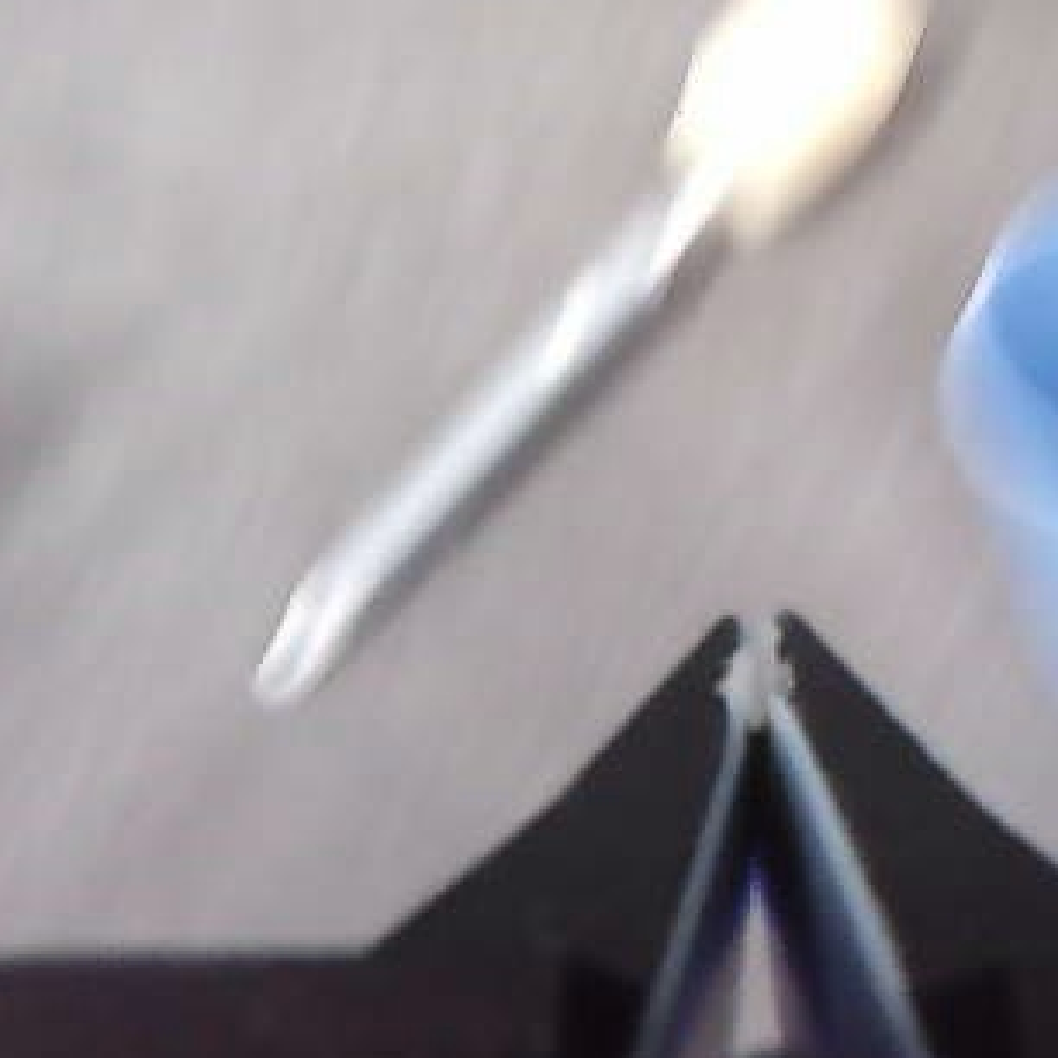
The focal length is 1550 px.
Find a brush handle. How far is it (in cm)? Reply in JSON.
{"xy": [620, 288], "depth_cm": 50.3}
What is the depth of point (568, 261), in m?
0.535
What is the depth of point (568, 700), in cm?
42.1
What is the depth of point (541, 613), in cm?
44.1
